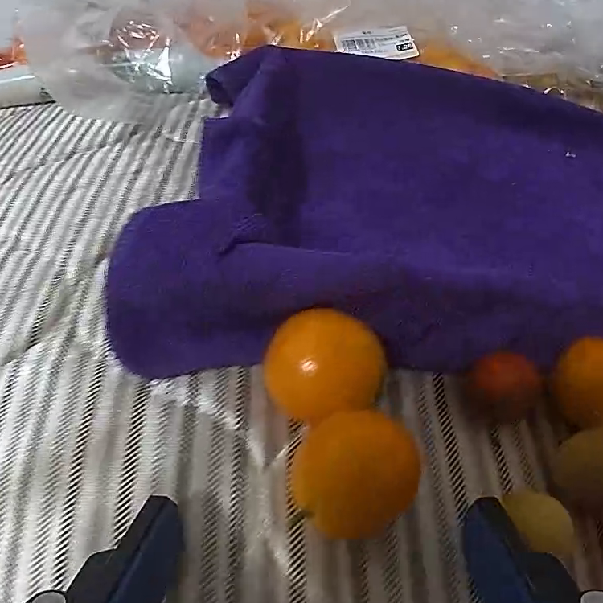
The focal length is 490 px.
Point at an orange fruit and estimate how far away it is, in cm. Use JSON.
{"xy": [326, 364], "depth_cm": 12.7}
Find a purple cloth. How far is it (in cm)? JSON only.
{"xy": [469, 215], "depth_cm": 21.3}
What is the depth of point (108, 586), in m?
0.076
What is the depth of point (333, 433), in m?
0.116
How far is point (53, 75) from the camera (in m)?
0.178
